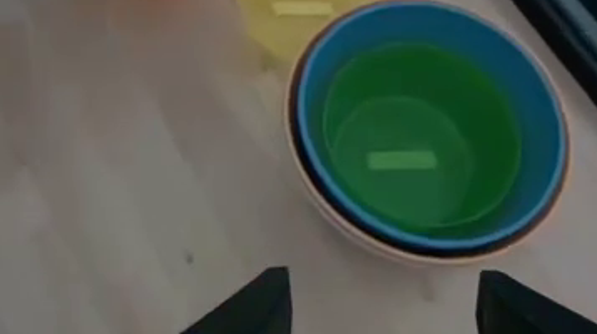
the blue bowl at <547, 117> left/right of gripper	right
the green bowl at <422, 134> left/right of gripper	right
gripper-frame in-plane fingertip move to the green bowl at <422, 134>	right by 5.4 cm / down by 3.0 cm
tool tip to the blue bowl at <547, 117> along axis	21.2 cm
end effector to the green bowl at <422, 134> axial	25.9 cm
